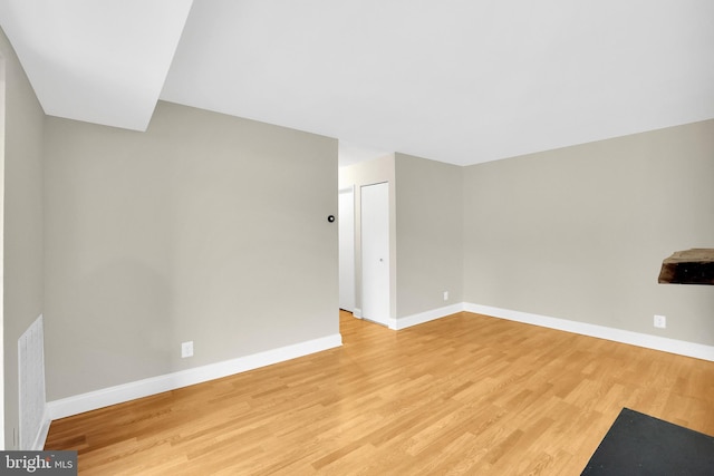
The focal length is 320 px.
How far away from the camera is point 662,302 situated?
344 cm

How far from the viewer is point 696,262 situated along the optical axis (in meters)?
0.66

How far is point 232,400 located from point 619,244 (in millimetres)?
4369

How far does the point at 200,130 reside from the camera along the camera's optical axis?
111 inches

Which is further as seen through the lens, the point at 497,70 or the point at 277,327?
the point at 277,327

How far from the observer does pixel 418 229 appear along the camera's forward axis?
4.58m

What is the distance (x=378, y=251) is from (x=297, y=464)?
3.09 m

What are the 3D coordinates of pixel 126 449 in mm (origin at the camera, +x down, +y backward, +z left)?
(1268, -1919, 1378)

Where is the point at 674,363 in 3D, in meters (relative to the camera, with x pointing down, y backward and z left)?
(1.21, -3.08, -3.05)

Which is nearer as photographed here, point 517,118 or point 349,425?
point 349,425

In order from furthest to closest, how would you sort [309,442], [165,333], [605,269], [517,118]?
[605,269], [517,118], [165,333], [309,442]

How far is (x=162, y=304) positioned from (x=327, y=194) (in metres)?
1.91

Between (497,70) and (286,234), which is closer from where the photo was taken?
(497,70)

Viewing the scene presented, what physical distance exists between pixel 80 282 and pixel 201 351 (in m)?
1.04

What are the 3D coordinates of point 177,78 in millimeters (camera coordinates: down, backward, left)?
(-1143, -2299, 1283)

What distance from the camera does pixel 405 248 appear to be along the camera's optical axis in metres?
4.40

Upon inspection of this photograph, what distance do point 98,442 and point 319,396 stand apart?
4.66ft

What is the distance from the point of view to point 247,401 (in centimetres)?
247

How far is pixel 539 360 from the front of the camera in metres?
3.19

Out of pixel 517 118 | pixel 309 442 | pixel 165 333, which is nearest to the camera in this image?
pixel 309 442

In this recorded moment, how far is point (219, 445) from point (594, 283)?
169 inches

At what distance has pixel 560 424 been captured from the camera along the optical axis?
6.97 feet

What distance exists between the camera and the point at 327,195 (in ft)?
11.8
